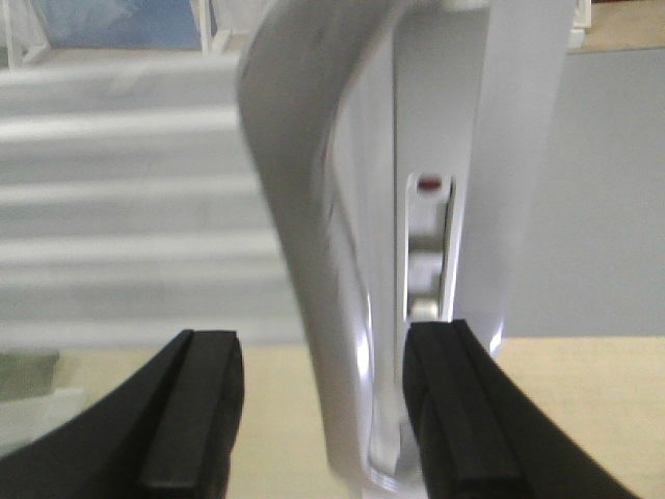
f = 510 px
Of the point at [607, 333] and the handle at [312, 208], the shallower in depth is the handle at [312, 208].
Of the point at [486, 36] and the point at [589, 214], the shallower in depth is the point at [486, 36].
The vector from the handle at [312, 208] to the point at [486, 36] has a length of 2.0 inches.
